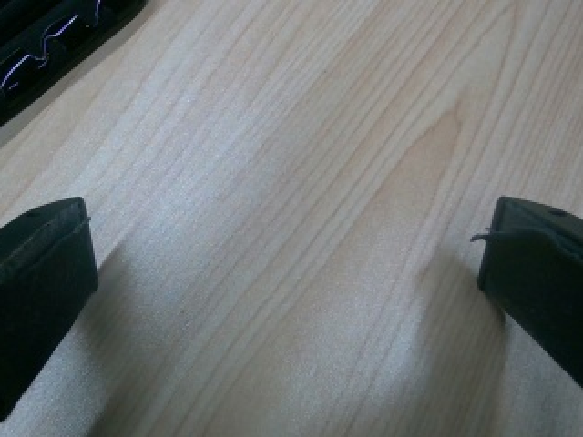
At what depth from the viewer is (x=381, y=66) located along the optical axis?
12.6cm

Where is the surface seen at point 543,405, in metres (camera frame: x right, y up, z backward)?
(0.057, -0.043, -0.095)

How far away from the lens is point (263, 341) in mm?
93

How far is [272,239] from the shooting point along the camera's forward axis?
0.102m

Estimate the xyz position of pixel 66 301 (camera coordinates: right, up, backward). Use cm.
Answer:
(-4.2, -1.5, -7.0)

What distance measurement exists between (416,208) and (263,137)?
0.046 meters

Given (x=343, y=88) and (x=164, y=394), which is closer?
(x=164, y=394)

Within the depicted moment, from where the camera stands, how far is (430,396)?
0.093 metres

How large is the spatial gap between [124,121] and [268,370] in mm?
79

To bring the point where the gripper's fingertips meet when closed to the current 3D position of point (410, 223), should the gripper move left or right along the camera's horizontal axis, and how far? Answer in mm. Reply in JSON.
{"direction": "right", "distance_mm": 31}

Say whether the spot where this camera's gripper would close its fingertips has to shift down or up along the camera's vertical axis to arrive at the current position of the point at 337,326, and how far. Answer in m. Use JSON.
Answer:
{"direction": "down", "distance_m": 0.024}

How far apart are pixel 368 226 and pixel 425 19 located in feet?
0.256

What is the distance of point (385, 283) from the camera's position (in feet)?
0.333

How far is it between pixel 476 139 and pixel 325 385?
0.268 feet

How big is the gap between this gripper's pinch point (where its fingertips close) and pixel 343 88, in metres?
0.045

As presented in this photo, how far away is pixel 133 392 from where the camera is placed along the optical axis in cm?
8.6

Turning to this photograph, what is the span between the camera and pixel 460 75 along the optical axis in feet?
0.418

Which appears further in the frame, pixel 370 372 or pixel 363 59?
pixel 363 59

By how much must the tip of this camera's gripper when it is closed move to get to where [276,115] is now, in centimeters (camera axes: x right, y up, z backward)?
(-0.5, 3.2, -0.4)

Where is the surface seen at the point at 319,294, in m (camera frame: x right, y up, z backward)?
(0.007, -0.019, -0.099)

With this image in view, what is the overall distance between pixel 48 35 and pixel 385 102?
0.331 ft

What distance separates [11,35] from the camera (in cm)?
10.5

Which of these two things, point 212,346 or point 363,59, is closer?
point 212,346

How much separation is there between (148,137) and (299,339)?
0.226ft

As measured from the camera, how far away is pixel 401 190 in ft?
0.364
